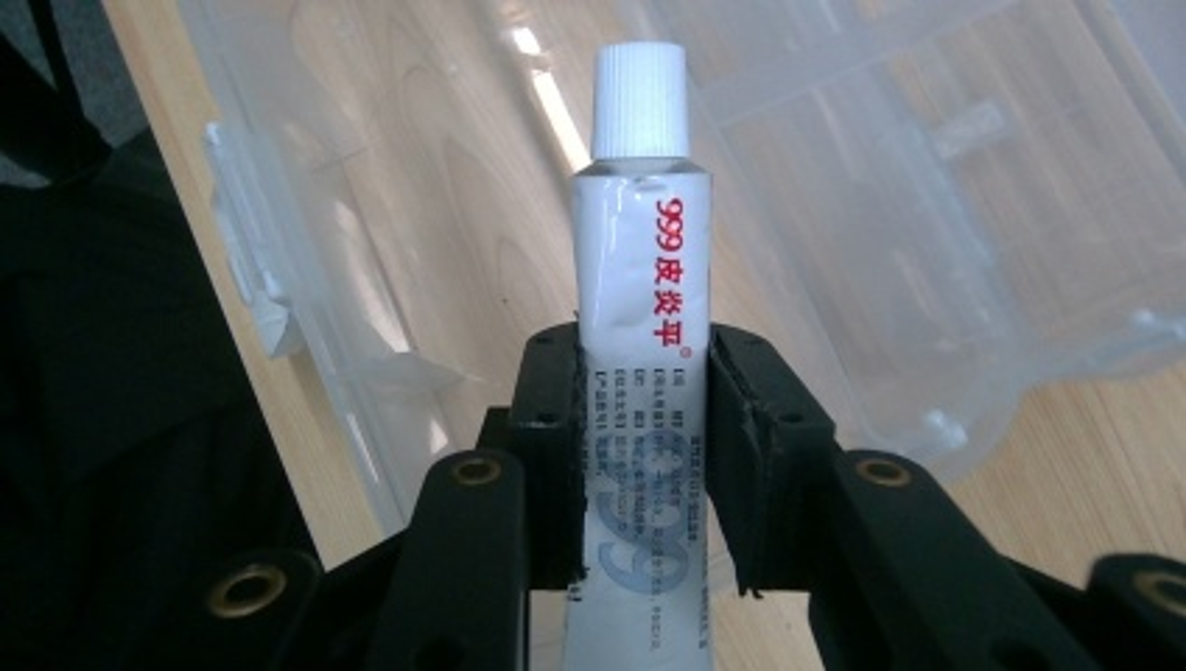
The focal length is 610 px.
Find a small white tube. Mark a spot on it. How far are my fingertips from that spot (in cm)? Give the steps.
Where the fingertips would meet: at (640, 370), depth ≈ 11.2 cm
Small white tube: at (639, 191), depth ≈ 9.1 cm
Forward = object depth − fingertip depth = 9.1 − 11.2 = -2.1 cm
Right of the fingertips ≈ -0.2 cm
Down from the fingertips ≈ -2.8 cm
Distance = √(forward² + right² + down²) = √((-2.1)² + (-0.2)² + (-2.8)²) = 3.5 cm
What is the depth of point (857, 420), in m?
0.275
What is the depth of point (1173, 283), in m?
0.283
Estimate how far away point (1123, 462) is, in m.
0.272
